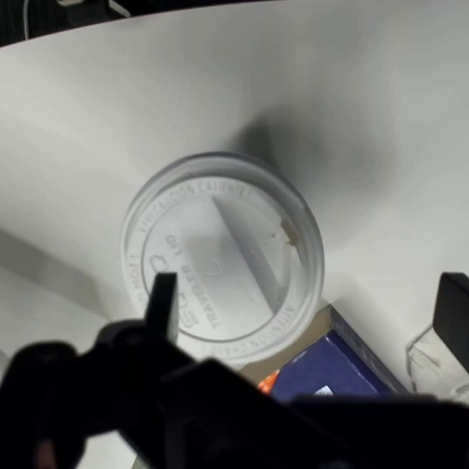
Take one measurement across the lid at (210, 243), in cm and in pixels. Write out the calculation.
Physical size ≈ 8.9 cm
Edge pixels: (145, 186), (306, 327)
Size in pixels = √((306 - 145)² + (327 - 186)²) = 214 px
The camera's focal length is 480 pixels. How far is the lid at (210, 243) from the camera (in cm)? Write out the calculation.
Distance from the camera = focal length · physical size / size in pixels = 480 · 8.9 / 214 = 20.0 cm
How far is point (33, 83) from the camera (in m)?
0.327
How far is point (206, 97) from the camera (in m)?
0.306
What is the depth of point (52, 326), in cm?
34.9
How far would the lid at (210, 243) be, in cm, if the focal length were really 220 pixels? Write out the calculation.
Distance from the camera = focal length · physical size / size in pixels = 220 · 8.9 / 214 = 9.1 cm
